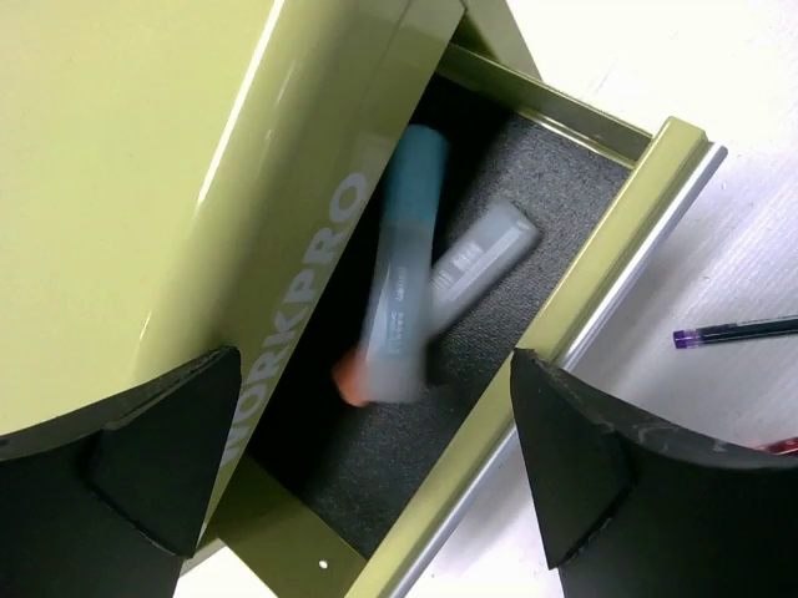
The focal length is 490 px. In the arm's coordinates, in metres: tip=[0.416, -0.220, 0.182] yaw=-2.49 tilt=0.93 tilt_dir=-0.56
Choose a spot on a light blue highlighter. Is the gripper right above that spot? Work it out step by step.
Light blue highlighter: at (400, 248)
Spot straight below the gripper: (457, 335)
Gap right in the image ≈ -0.019 m
Gap up in the image ≈ 0.039 m
Image right, in the arm's axes = (cos(yaw), sin(yaw)) = (cos(-2.49), sin(-2.49)) = (-0.795, -0.606)
Image up, in the arm's axes = (-sin(yaw), cos(yaw)) = (0.606, -0.795)
Move = gap right × image right + gap up × image up = -0.019 × (-0.795, -0.606) + 0.039 × (0.606, -0.795) = (0.039, -0.019) m
Goal = tip + move = (0.416, -0.220) + (0.039, -0.019) = (0.455, -0.239) m
Length of the move = √(0.039² + (-0.019)²) = 0.043 m
Lined up (within 0.02 m)? 0.043 ≥ 0.02, so no
